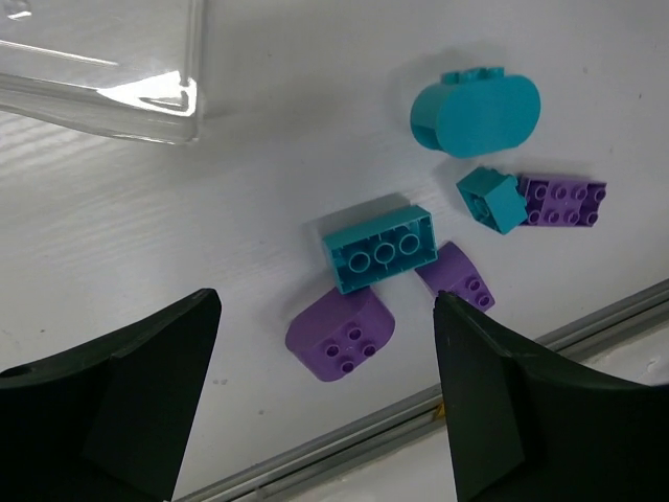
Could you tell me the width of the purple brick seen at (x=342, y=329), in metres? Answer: 0.06
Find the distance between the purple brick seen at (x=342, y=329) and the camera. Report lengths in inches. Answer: 9
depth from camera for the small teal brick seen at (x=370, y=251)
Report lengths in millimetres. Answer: 241
